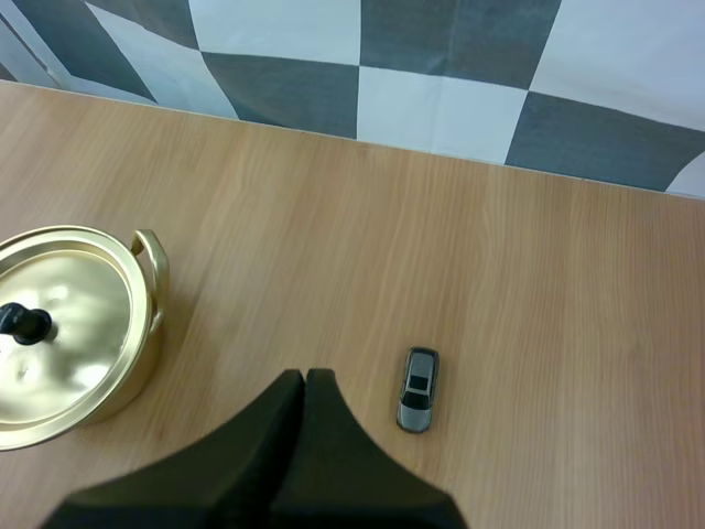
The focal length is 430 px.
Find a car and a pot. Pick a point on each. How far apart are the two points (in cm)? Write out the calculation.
Car: pixel (414, 408), depth ≈ 33.0 cm
Pot: pixel (82, 309), depth ≈ 32.3 cm
Difference in the image plane ≈ 26.6 cm
Depth difference = 33.0 - 32.3 = 0.7 cm
Total distance = sqrt(difference in the image plane^2 + depth difference^2) = sqrt(26.6^2 + 0.7^2) = 26.6 cm
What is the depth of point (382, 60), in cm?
38.5
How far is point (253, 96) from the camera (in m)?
0.454
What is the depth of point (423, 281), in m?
0.388
